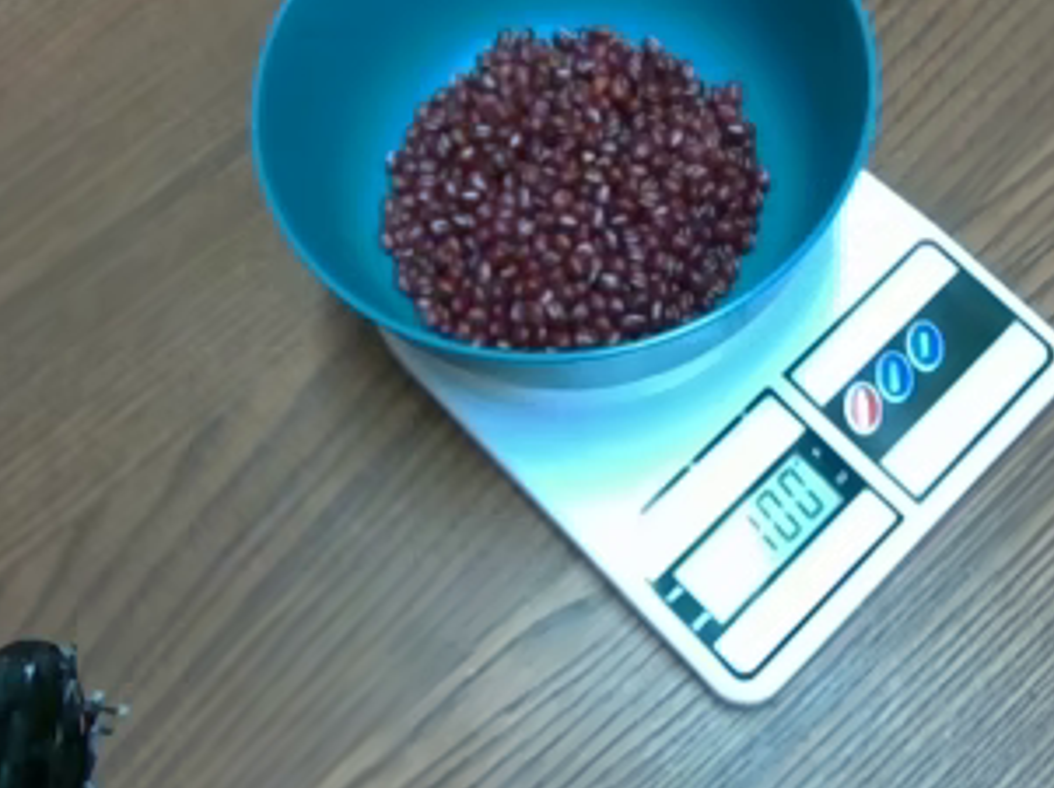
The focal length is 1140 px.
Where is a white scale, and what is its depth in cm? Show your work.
Location: (744, 478)
Edge pixels: (566, 531), (897, 199)
Size in pixels = √((897 - 566)² + (531 - 199)²) = 469 px
True size ≈ 14.9 cm
Depth = focal length × true size / size in pixels = 1140 × 14.9 / 469 = 36.2 cm
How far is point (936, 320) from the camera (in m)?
0.35
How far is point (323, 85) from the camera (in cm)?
33.3
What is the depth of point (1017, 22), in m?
0.42
